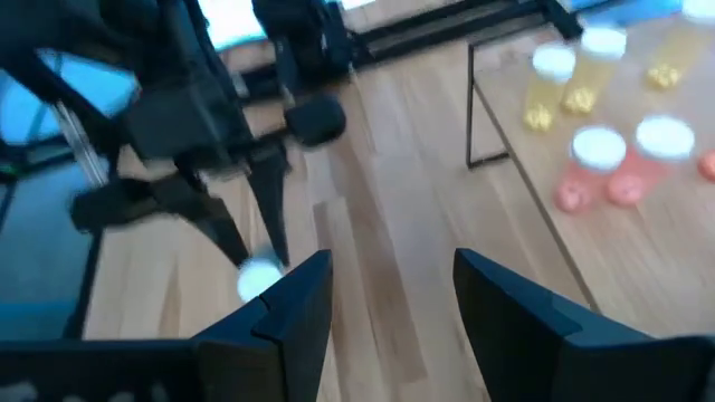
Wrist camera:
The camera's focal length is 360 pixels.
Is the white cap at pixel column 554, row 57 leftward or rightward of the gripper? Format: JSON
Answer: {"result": "right"}
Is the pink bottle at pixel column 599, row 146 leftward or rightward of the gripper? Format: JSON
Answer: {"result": "right"}
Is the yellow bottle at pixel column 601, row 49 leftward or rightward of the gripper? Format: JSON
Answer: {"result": "right"}
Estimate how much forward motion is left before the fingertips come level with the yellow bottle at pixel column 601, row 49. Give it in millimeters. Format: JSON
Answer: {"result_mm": 164}
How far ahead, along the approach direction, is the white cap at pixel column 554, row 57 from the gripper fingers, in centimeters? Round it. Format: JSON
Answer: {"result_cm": 16}
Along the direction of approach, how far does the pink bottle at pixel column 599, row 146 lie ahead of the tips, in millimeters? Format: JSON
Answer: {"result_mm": 104}
